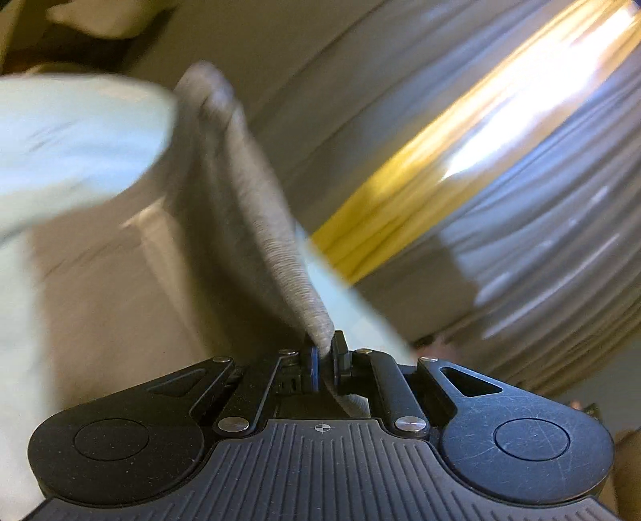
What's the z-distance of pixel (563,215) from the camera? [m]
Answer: Looks like 0.947 m.
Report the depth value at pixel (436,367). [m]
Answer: Roughly 0.085 m.
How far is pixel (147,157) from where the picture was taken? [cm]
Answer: It's roughly 33.3 cm from the lens.
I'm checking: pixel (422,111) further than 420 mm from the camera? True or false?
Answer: true
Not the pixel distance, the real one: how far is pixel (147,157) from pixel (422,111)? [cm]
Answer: Roughly 91.8 cm in a straight line.
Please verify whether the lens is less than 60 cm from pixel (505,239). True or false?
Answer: false
